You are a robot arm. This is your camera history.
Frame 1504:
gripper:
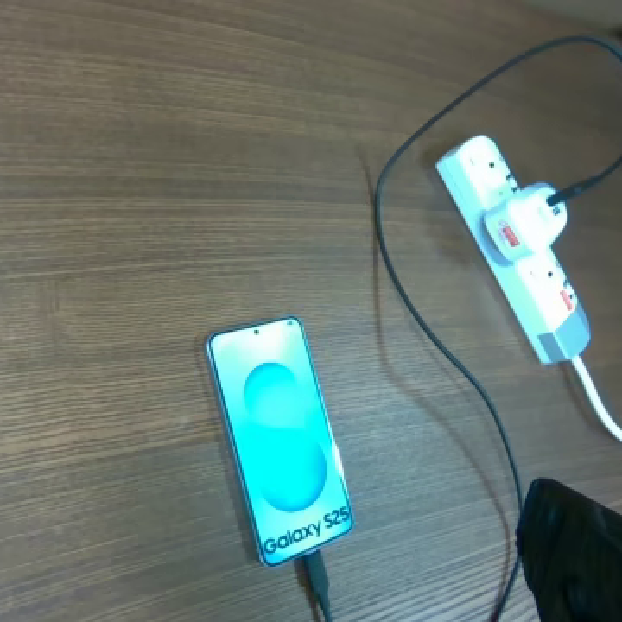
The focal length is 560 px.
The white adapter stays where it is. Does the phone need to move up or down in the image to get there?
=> up
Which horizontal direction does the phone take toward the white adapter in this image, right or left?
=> right
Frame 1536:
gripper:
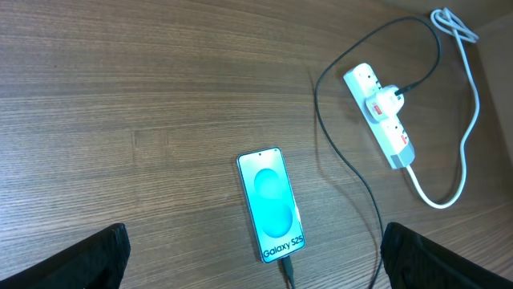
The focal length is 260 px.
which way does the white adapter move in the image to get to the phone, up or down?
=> down
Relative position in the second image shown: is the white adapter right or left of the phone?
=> right
